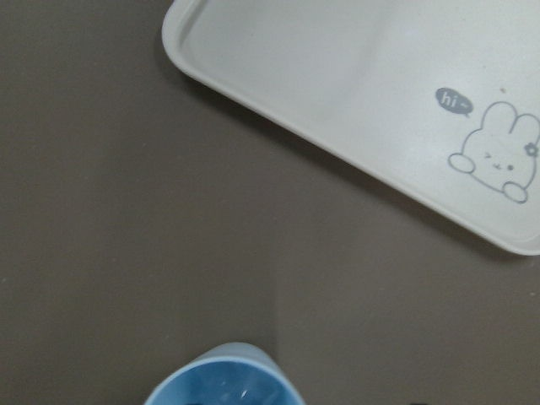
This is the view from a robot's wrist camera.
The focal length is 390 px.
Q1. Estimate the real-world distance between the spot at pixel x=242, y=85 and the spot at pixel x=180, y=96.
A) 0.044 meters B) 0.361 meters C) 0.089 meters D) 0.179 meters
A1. A) 0.044 meters

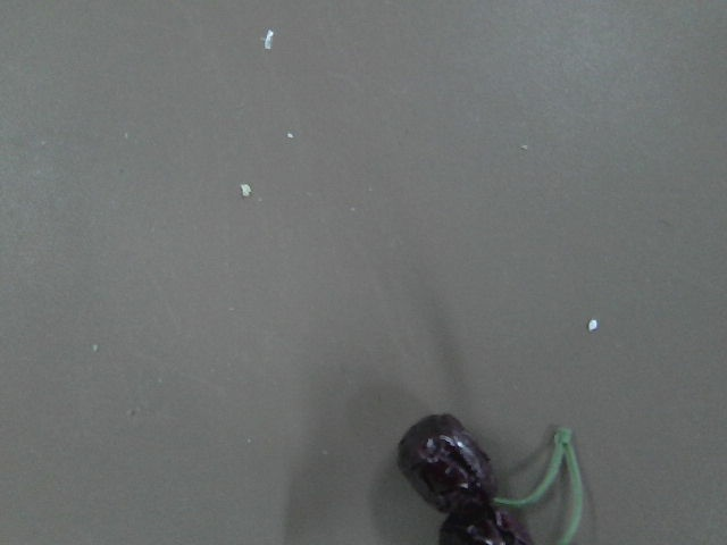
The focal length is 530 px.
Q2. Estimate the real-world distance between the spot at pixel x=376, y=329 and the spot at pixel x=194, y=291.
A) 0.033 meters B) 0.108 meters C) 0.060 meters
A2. C) 0.060 meters

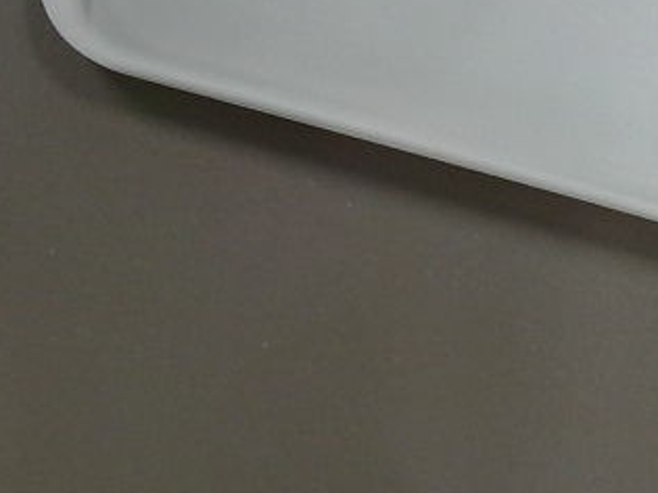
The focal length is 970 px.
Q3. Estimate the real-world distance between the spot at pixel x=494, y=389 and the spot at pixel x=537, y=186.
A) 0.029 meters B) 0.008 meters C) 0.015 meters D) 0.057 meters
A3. D) 0.057 meters

